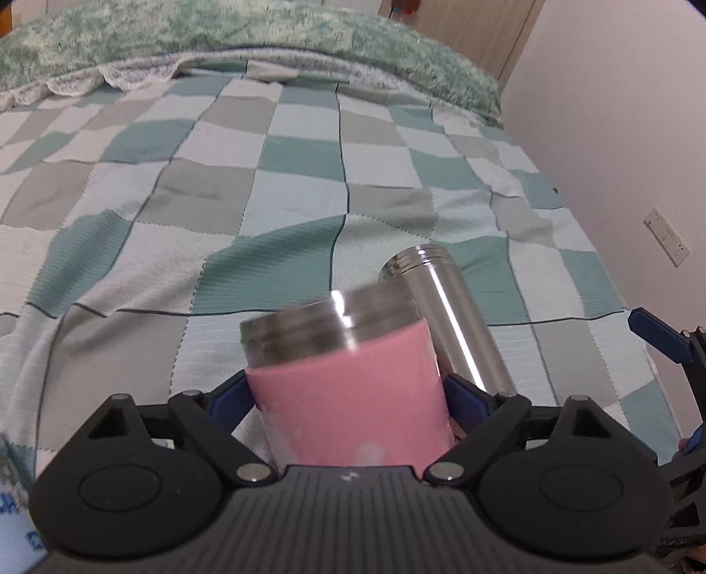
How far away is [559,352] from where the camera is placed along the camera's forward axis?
0.908ft

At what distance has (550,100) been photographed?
4.535 feet

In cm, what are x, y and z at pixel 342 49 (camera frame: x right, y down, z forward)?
(-2.1, -50.0, 53.8)

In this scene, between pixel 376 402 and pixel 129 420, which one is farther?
pixel 376 402

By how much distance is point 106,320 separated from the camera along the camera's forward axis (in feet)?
0.59

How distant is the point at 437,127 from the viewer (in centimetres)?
54.4

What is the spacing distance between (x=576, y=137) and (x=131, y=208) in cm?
184.8

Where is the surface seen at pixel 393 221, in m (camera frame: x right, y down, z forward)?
(0.041, -0.072, 0.318)

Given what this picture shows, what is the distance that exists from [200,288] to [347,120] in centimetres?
37.8

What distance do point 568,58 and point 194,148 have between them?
6.475 feet

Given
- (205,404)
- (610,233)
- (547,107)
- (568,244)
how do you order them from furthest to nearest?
(547,107)
(610,233)
(568,244)
(205,404)

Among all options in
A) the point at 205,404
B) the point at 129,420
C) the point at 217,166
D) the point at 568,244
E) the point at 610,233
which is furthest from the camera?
the point at 610,233

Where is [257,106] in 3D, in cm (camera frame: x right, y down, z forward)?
(-14.5, -28.7, 43.0)

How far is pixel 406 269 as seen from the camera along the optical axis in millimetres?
233

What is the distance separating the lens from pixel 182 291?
0.22m

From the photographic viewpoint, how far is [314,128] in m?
0.43

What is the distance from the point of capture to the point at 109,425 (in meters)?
0.07

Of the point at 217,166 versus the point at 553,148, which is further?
the point at 553,148

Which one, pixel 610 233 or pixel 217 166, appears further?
pixel 610 233

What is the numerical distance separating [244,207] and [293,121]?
0.22 metres

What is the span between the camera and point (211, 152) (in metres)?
0.33

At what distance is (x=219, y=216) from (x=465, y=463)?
28.0 cm

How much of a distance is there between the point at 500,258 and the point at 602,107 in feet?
5.09
